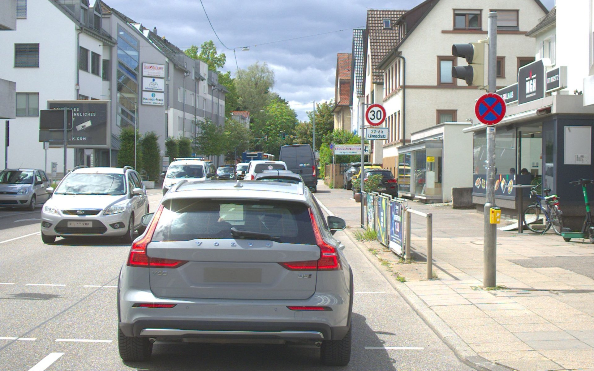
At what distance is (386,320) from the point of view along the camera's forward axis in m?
11.3

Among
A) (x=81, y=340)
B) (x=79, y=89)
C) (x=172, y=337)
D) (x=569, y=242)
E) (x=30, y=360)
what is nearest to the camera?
(x=172, y=337)

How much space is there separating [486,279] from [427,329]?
419 cm

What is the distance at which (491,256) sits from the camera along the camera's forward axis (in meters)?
18.6

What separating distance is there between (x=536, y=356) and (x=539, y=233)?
16.3 metres

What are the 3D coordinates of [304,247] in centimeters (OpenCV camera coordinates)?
(7, 47, 760)

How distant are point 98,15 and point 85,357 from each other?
66.9 m

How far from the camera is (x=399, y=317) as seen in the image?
458 inches

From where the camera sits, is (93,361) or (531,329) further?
(531,329)

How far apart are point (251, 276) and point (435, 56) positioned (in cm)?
5012

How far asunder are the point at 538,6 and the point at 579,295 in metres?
46.0

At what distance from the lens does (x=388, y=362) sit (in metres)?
8.98

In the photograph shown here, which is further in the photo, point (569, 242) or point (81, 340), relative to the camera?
point (569, 242)

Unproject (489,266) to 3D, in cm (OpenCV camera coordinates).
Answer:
(305, 132, 1664)

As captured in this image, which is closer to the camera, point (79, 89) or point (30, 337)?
point (30, 337)

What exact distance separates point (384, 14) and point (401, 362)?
69346 millimetres

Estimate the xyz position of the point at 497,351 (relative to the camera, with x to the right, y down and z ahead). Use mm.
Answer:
(1761, 1468, 9207)

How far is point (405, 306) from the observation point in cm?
1253

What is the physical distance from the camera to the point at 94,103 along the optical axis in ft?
207

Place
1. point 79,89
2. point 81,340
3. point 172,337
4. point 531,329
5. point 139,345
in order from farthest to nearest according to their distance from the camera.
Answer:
point 79,89 > point 531,329 > point 81,340 > point 139,345 > point 172,337

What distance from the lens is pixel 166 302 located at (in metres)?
7.56

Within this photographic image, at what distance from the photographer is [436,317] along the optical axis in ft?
37.3

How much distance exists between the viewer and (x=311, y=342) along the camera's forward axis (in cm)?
749
